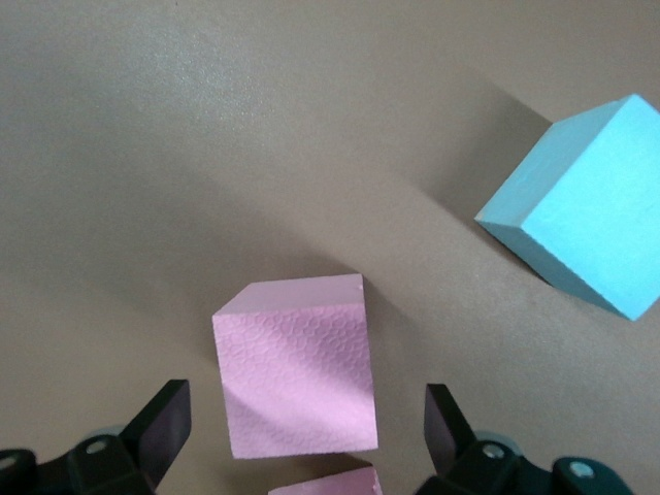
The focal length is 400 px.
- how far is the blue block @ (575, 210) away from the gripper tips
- 0.127 m
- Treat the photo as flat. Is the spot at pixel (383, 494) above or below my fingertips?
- below
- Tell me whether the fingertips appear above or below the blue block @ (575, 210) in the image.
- below
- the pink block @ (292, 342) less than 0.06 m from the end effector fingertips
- yep
